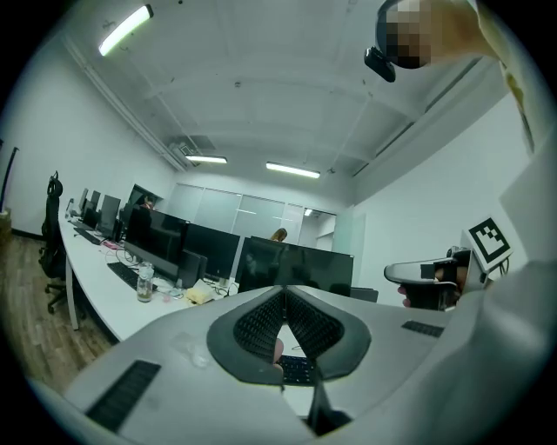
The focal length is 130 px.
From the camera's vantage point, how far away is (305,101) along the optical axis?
174.8cm

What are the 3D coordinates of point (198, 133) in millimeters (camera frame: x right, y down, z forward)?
(-2019, -2162, 2512)

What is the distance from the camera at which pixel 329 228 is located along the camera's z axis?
348.2 centimetres

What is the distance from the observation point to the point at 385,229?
1780mm

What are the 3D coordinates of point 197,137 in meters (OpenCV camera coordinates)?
(-2.382, -2.376, 2.929)

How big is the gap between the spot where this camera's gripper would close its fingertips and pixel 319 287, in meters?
0.632

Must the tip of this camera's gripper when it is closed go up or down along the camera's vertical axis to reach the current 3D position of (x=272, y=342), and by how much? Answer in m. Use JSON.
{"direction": "down", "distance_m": 0.042}

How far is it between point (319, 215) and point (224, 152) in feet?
11.164

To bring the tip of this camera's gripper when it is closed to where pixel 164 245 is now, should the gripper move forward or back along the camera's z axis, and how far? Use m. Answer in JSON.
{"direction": "forward", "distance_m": 0.537}

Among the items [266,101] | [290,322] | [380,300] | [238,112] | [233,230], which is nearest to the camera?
[290,322]

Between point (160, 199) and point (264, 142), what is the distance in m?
3.560

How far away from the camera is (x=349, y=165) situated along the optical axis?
3.207m

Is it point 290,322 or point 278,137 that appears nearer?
point 290,322

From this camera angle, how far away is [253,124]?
2.511 metres

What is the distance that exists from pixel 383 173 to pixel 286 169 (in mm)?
2023

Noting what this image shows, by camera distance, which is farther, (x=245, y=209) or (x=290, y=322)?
(x=245, y=209)

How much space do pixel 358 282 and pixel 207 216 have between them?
373.3 cm

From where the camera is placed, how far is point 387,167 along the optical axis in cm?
207.8

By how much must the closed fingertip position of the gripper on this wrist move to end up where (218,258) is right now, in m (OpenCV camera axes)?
(-0.507, 0.234, 0.849)

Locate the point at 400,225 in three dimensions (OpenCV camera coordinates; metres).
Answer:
(1.648, 0.046, 1.466)

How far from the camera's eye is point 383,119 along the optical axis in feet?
5.289

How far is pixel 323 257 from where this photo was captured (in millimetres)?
691

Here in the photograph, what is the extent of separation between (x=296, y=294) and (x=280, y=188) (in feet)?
11.243

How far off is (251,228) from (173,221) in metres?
2.529

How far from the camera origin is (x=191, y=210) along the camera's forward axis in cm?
321.0

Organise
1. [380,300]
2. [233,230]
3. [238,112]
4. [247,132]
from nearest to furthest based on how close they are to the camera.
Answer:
[380,300]
[238,112]
[247,132]
[233,230]

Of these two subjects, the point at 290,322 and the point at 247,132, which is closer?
the point at 290,322
